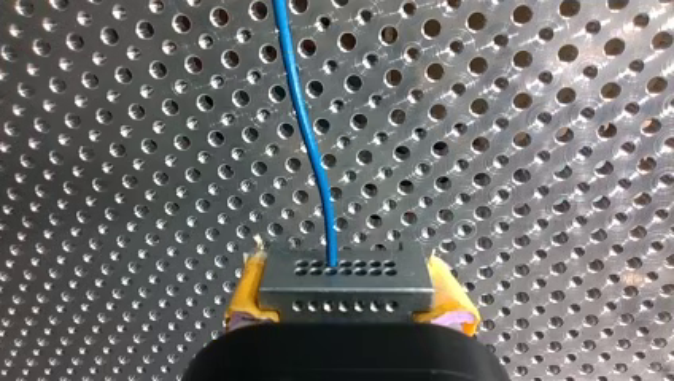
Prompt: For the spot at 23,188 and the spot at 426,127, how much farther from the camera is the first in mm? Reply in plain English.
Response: Around 49 mm deeper.

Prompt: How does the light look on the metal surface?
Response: Shiny, with bright reflections

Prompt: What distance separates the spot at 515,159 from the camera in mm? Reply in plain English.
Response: Maybe 248 mm.

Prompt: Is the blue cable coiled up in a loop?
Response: No, the blue cable runs in a gently curving line without looping.

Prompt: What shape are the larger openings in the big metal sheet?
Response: The larger openings in the metal sheet are round.

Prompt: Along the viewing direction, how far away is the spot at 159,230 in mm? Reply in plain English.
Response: It's roughly 297 mm from the lens.

